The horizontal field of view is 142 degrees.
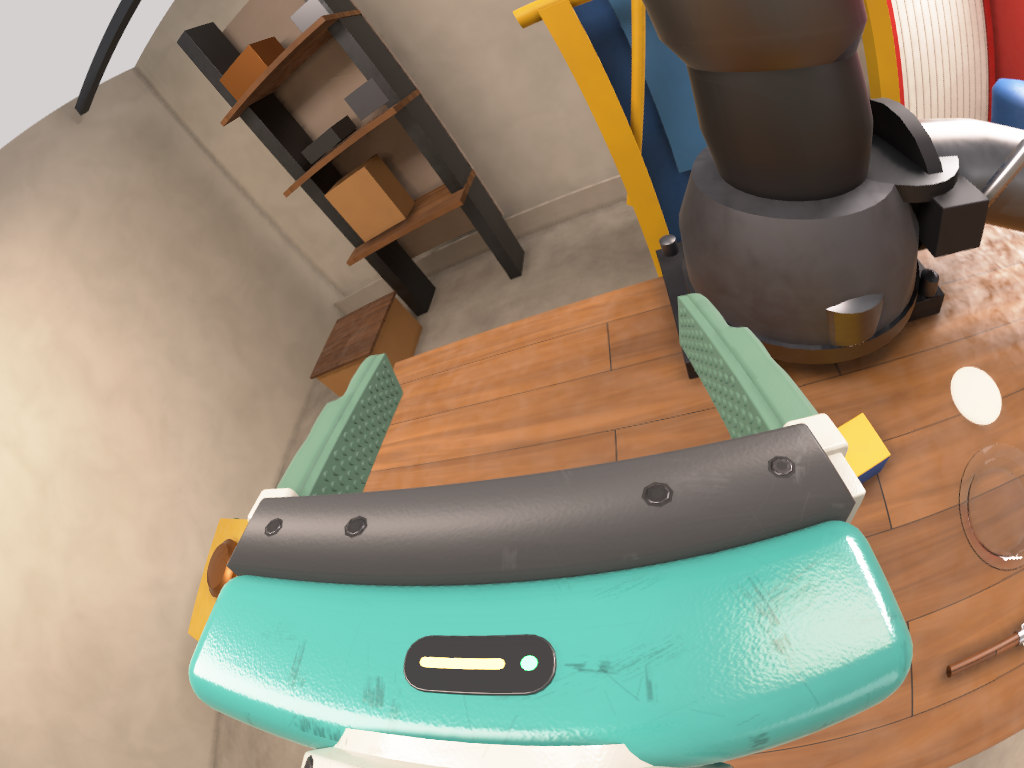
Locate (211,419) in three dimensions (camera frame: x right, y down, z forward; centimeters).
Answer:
(-201.0, 23.7, 225.1)

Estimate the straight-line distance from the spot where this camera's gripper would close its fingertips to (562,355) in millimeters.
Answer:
643

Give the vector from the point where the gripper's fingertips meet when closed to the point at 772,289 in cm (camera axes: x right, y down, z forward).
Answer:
(30.0, -9.7, 25.9)

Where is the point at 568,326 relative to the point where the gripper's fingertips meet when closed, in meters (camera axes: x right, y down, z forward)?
(0.107, -0.103, 0.675)

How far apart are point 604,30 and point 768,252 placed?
4.155ft

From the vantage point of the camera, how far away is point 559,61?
6.348 ft

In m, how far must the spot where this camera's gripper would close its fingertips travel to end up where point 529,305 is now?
2.198

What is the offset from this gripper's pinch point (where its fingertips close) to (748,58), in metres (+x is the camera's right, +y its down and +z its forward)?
(0.219, -0.297, 0.109)

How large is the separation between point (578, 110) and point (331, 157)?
4.974 ft

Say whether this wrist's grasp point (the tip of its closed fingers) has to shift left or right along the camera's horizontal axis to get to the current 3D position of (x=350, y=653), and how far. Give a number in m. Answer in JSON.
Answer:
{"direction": "left", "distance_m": 0.029}

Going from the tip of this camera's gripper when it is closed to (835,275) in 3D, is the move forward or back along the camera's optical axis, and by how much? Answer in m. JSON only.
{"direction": "forward", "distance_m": 0.202}

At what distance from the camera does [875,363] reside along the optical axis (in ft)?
1.475

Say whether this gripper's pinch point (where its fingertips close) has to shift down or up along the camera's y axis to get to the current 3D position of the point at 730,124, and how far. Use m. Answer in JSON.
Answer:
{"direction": "up", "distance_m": 0.272}

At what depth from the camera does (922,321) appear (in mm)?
425

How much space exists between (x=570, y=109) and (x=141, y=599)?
3.951m

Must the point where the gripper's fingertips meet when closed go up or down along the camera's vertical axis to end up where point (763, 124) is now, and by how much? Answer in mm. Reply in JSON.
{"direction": "up", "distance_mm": 256}

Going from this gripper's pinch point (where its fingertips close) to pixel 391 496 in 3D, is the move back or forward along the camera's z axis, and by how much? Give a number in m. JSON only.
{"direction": "back", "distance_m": 0.081}

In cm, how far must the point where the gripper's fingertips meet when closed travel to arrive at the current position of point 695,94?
45.3

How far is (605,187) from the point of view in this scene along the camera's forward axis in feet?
8.028

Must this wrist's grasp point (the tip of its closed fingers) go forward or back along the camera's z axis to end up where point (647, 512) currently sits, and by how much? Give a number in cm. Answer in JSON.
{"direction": "back", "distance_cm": 9.7}
